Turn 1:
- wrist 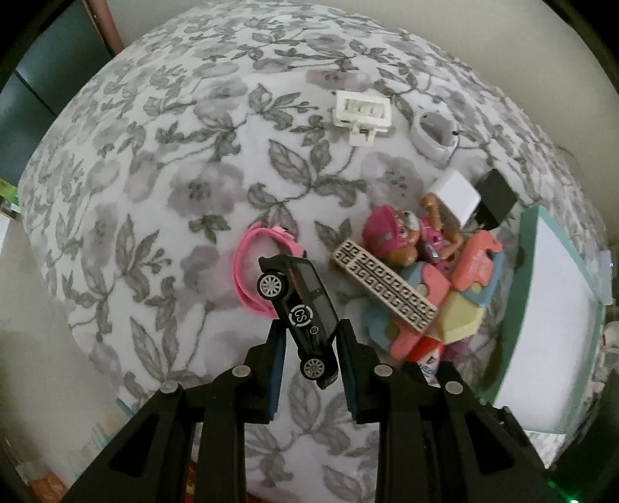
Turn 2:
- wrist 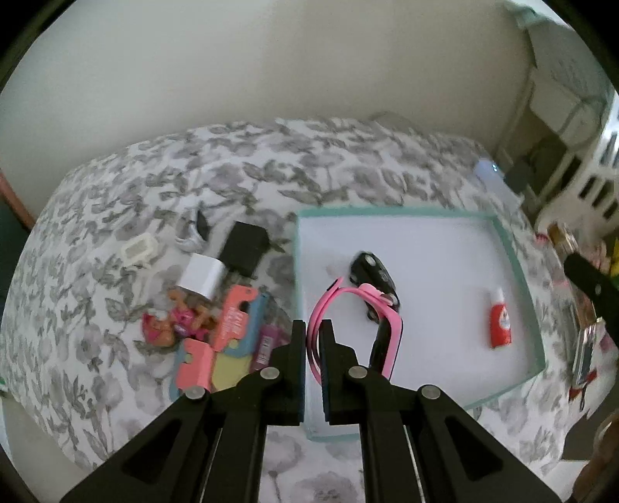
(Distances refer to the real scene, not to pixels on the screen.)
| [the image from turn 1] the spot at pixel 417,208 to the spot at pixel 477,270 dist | 73mm |
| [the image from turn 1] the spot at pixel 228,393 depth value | 67mm |
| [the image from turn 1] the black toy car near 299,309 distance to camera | 107mm |
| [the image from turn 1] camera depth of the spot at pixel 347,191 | 186mm |
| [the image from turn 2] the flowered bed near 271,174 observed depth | 335mm |
